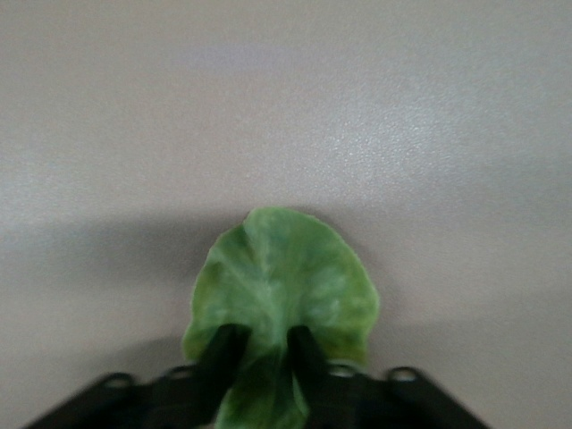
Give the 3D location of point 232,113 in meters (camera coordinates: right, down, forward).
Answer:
(-0.023, -0.043, 0.145)

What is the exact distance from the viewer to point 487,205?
0.143 meters

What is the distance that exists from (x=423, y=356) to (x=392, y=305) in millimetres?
26

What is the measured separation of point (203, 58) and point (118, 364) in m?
0.139

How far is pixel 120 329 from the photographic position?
0.153m

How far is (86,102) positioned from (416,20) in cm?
14.3

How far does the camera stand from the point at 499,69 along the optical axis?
0.139m

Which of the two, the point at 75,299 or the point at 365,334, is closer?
the point at 365,334

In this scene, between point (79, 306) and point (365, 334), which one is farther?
point (79, 306)

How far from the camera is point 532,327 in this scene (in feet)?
0.475

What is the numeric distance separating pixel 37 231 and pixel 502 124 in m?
0.205

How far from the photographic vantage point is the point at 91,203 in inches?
5.93

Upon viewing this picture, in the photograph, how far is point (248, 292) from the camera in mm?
129

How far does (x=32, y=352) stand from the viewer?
0.512ft

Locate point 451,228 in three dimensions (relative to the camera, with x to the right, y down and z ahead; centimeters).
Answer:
(6.8, 0.5, 14.4)

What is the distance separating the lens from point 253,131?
0.477ft

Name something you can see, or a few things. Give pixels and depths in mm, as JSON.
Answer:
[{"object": "lettuce", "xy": [281, 295], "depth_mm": 127}]
